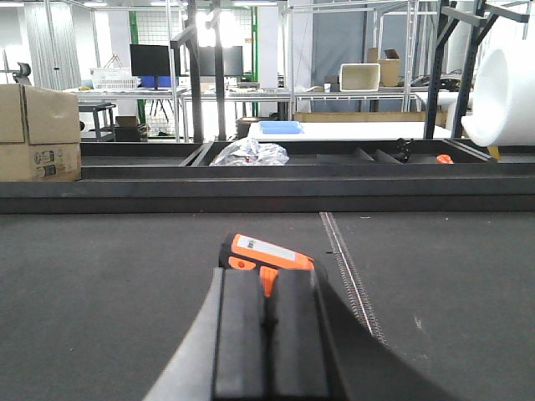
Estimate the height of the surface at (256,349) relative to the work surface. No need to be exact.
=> The surface at (256,349) is 29 cm above the work surface.
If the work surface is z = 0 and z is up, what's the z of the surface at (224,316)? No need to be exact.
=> Measured up from the work surface, the surface at (224,316) is at 29 cm.
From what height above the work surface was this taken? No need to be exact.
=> The camera is 35 cm above the work surface.
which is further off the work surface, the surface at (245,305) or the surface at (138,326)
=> Of the surface at (245,305) and the surface at (138,326), the surface at (245,305) is higher.
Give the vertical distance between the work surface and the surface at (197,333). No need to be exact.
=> The surface at (197,333) is 29 cm above the work surface.
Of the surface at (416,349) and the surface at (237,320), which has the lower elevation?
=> The one that's lower is the surface at (416,349).
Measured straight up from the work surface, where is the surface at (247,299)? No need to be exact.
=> Relative to the work surface, the height of the surface at (247,299) is 30 cm.
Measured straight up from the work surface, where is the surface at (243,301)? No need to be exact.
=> Measured up from the work surface, the surface at (243,301) is at 30 cm.
